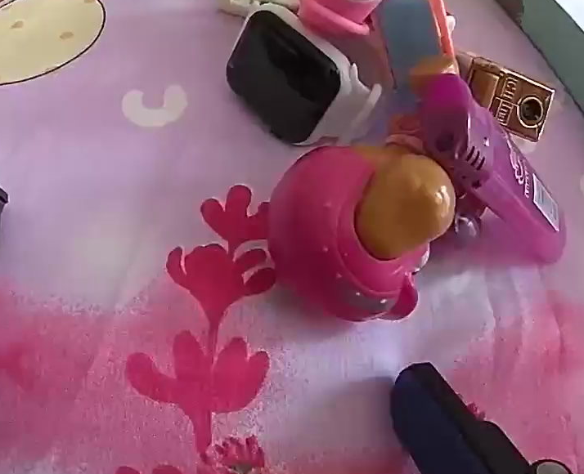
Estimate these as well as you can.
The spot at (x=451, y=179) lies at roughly 0.10 meters from the camera.
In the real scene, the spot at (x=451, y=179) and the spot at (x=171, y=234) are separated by 0.07 meters, point to point.
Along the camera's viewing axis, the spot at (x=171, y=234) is 0.12 meters out.
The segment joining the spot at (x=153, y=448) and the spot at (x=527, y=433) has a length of 0.09 meters.
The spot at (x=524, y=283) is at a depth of 0.14 meters.
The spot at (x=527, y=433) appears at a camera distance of 0.11 meters.
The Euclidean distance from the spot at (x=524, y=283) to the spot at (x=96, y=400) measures 0.12 meters.
